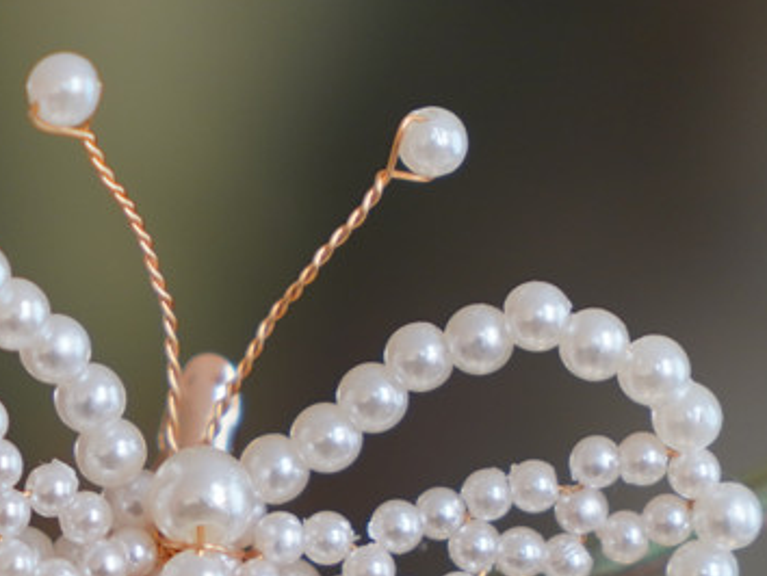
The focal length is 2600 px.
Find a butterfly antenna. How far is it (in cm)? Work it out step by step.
Location: (68, 120)
Edges: (50, 55), (176, 444)
Size in pixels = sqrt((176 - 50)^2 + (444 - 55)^2) = 409 px
Actual size: about 1.9 cm
Depth = focal length * actual size / size in pixels = 2600 * 1.9 / 409 = 12.1 cm
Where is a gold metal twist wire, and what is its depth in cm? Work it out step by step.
Location: (150, 267)
Edges: (89, 128), (176, 440)
Size in pixels = sqrt((176 - 89)^2 + (440 - 128)^2) = 324 px
Actual size: about 1.6 cm
Depth = focal length * actual size / size in pixels = 2600 * 1.6 / 324 = 12.8 cm
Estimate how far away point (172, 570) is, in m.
0.12
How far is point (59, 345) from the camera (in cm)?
12.1
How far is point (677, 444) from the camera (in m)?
0.12
